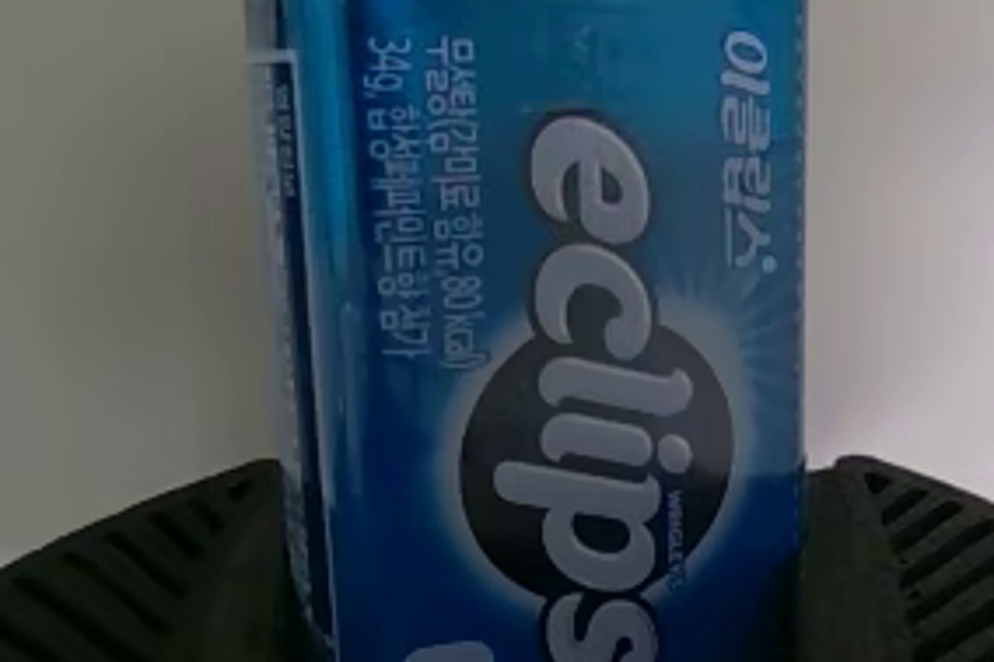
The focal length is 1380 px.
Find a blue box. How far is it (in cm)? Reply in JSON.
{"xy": [530, 155], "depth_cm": 9.1}
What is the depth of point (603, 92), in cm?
9.2
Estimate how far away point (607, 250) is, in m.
0.094
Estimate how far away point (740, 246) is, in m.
0.098
